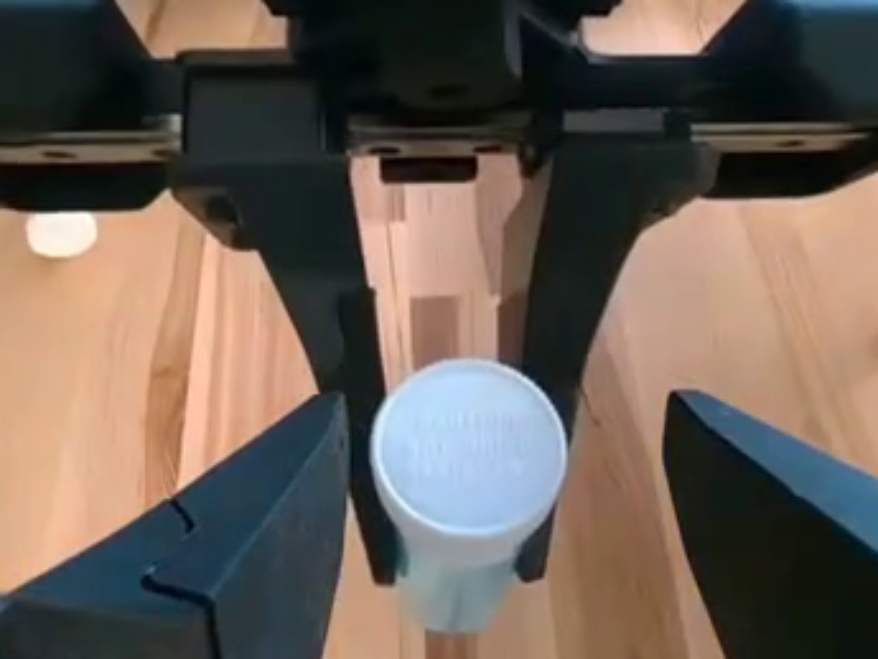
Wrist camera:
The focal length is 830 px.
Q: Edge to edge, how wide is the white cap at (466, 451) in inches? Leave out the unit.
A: 1.0
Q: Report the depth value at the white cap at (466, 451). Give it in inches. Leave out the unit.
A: 4.2
